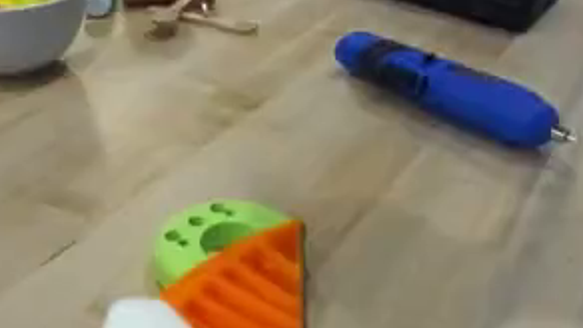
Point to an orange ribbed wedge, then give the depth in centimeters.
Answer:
(246, 317), 15.7 centimeters

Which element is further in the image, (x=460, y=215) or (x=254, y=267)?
(x=460, y=215)

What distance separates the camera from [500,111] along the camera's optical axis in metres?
0.560

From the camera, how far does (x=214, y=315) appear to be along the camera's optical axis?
156mm

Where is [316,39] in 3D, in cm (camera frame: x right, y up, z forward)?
(2.5, 12.4, 73.9)

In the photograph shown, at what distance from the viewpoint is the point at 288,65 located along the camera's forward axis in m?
0.683

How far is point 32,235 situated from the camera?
1.464 feet

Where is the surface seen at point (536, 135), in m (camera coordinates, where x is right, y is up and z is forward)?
(0.185, 0.021, 0.551)

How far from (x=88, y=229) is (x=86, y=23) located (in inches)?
13.31

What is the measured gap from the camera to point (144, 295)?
40.8cm

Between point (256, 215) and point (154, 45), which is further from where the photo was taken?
point (154, 45)

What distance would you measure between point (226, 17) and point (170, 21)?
73 millimetres

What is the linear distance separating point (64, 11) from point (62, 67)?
0.071 meters

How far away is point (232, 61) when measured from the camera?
0.678 m

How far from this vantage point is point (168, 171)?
0.515 metres

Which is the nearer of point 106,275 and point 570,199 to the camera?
point 106,275

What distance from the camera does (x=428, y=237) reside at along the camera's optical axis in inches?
18.63

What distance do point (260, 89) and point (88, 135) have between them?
0.157 m
